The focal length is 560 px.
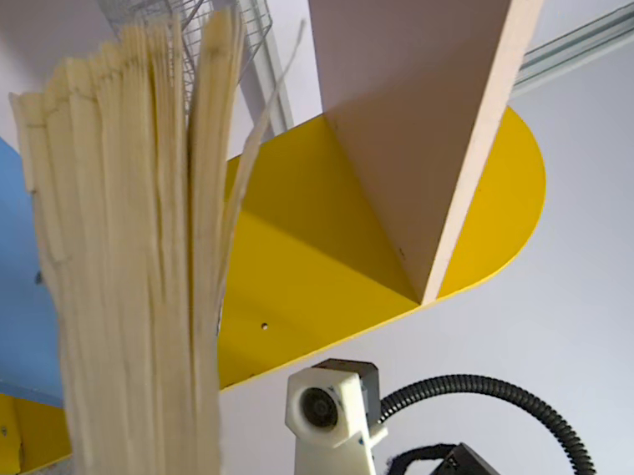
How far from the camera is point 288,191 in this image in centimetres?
54.1

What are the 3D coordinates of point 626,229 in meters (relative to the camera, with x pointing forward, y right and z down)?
(0.912, 0.400, -0.006)

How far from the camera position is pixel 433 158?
0.323m

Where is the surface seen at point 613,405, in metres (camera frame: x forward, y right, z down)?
(0.835, 0.357, 0.202)

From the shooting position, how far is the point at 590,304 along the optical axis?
2.879 feet

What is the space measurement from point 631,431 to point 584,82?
472 millimetres

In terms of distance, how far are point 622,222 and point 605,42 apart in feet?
0.862

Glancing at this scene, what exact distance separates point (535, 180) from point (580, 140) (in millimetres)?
503

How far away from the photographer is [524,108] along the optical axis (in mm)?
978

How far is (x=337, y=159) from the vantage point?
0.546m

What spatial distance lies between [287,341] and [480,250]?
16.4cm

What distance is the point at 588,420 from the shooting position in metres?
0.828

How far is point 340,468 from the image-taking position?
28.8 cm

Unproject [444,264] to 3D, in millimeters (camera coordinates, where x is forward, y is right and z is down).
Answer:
(421, 80, 18)

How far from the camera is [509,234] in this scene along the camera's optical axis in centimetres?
48.8

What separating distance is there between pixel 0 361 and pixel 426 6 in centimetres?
26.4

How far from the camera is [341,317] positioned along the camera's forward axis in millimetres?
502

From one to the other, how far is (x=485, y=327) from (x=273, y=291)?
17.55 inches
